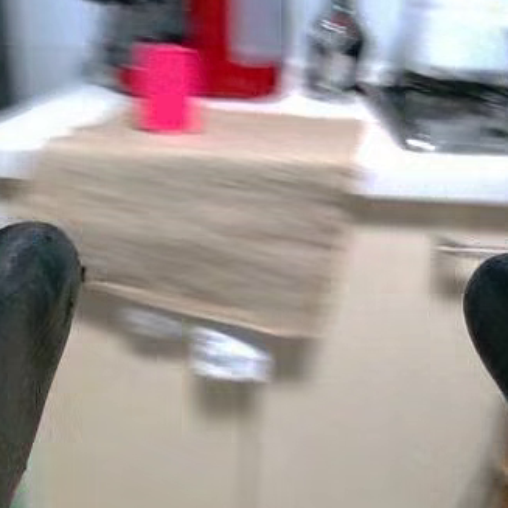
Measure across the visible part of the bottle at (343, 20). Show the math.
True size ≈ 6.9 cm
Edge pixels: (319, 15), (362, 25)
Size in the image = √((362 − 319)² + (25 − 15)²) = 44 px
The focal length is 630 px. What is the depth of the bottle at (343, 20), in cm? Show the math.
Depth = focal length × true size / size in the image = 630 × 6.9 / 44 = 98.8 cm
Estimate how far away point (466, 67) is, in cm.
85.4
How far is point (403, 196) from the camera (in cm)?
58.1
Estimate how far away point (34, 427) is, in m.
0.09
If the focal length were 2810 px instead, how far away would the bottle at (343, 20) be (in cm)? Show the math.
Depth = focal length × true size / size in the image = 2810 × 6.9 / 44 = 440.7 cm
